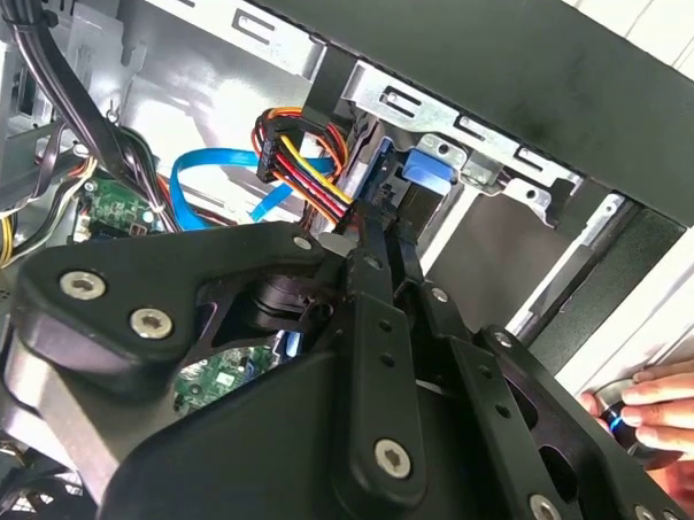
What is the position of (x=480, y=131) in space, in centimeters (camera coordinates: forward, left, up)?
(14.0, -4.1, 4.0)

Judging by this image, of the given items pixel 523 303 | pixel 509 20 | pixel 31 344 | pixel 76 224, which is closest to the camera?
pixel 31 344

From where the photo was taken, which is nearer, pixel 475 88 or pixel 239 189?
pixel 475 88

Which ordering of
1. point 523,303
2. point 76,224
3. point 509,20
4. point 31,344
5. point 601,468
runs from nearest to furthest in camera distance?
point 31,344 → point 601,468 → point 509,20 → point 523,303 → point 76,224

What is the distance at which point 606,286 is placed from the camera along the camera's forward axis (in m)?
0.159

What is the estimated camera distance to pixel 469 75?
5.05 inches

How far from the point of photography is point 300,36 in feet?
0.419

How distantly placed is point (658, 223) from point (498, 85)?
0.073 meters

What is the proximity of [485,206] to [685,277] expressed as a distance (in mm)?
202

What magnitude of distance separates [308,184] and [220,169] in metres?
0.179

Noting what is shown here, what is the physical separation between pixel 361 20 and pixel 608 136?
8.0 cm

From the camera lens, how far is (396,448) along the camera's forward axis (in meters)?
0.064

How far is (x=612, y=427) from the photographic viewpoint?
39.1 centimetres

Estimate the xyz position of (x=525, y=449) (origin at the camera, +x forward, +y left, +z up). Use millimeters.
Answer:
(77, -30, -32)

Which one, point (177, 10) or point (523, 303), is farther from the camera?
point (523, 303)

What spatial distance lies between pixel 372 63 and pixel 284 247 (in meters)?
0.063

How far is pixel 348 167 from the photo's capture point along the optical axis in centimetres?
20.2

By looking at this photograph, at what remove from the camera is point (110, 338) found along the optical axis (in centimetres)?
6.3

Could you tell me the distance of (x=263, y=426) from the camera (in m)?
0.066

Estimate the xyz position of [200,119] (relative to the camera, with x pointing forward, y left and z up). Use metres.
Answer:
(0.305, 0.098, 0.094)

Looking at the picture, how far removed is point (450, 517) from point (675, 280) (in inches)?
15.05

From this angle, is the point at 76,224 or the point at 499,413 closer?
the point at 499,413

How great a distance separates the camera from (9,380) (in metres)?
0.071
